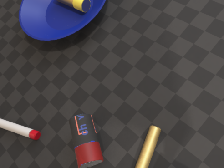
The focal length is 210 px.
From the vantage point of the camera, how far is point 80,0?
0.955ft

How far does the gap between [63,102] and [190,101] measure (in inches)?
5.90

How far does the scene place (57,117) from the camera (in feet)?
0.833

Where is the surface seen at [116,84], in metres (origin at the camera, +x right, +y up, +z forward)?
(0.005, -0.001, 0.246)

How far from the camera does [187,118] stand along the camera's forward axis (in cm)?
20.5

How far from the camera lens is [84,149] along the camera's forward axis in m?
0.198

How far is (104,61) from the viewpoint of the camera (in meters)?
0.265

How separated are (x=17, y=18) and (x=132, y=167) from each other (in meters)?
0.302

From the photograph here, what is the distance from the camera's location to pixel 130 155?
0.207 meters

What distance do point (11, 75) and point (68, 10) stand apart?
12.6cm

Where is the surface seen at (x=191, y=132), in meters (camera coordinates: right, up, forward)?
(0.078, -0.048, 0.198)

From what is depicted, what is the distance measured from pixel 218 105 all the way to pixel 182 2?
0.139 meters

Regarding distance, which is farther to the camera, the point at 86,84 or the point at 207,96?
the point at 86,84

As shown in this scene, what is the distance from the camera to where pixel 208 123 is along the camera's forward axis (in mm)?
197

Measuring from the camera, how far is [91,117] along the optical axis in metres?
0.223
